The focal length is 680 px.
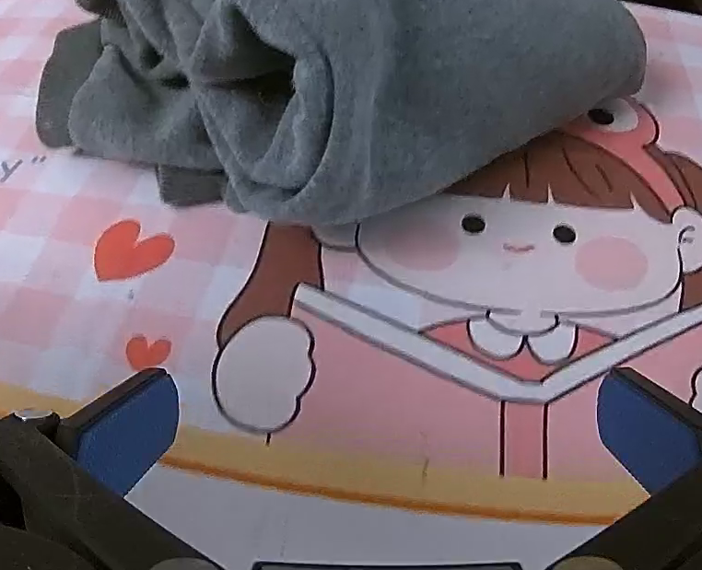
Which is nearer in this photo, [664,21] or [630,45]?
[630,45]

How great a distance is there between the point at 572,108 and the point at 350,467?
0.564 feet

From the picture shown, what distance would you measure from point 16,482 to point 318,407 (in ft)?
0.479

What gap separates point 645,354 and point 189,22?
7.77 inches

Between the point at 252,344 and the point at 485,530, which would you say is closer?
the point at 485,530

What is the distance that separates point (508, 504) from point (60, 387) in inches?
5.97

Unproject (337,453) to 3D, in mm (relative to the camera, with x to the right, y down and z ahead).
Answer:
(-4, 52, 207)

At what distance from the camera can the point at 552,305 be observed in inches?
9.44

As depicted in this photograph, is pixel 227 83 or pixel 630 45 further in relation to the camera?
pixel 630 45

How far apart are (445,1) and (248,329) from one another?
0.132m

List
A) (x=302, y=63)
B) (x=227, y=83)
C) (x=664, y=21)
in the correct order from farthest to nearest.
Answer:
1. (x=664, y=21)
2. (x=227, y=83)
3. (x=302, y=63)

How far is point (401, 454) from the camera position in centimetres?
20.6

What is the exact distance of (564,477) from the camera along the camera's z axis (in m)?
0.198

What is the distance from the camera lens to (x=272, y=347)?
233 millimetres

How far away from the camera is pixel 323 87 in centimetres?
18.7

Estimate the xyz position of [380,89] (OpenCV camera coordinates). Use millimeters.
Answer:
(9, -58, 200)

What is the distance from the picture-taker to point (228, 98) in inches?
9.24

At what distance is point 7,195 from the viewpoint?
28.5cm

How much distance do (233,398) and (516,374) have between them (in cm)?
9.3

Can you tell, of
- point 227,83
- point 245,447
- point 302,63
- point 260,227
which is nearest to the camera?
point 302,63

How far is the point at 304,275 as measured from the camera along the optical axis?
252 mm

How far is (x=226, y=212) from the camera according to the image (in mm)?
275

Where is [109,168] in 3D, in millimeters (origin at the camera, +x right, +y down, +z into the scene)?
(-109, -50, 294)
